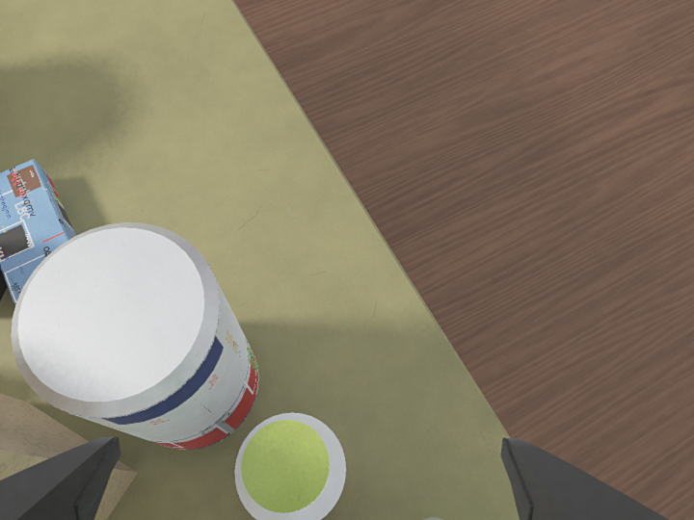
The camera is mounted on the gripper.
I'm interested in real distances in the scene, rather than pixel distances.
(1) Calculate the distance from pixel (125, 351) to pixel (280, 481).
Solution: 7 centimetres
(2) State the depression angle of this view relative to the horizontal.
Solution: 67°
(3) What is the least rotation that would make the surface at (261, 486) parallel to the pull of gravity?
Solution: 90°
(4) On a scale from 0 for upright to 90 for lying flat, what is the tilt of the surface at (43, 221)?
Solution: 90°
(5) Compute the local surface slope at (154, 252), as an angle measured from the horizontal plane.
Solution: 0°
